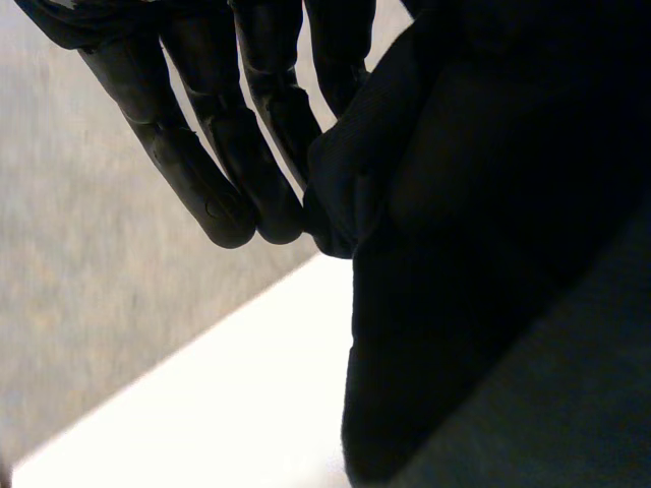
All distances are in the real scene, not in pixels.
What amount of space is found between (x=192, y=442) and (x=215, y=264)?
281mm

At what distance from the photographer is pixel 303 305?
529 millimetres

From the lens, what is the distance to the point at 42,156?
497mm

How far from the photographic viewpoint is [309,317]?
19.37 inches

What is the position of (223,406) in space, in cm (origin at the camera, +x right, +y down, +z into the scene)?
(-10.6, 16.3, 40.8)

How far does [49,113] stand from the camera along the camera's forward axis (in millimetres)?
495

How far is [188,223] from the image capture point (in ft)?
1.90

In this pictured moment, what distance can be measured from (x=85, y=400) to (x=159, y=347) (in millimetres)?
114

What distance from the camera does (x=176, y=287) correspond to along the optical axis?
58.3cm

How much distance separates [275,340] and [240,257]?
18.2 cm

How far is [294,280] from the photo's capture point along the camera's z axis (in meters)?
0.63

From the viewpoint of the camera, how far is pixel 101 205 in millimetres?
531

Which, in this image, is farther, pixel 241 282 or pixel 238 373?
pixel 241 282

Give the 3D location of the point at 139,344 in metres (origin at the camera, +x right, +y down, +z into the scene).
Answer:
(-0.267, 0.139, 0.568)

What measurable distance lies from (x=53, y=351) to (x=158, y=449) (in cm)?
24.2

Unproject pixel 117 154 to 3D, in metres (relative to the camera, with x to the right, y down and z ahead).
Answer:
(-0.280, -0.126, 0.532)

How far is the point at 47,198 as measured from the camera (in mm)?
504

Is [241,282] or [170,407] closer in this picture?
[170,407]

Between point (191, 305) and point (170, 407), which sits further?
point (191, 305)

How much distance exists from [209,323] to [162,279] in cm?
9.8

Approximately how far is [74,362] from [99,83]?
0.37 meters
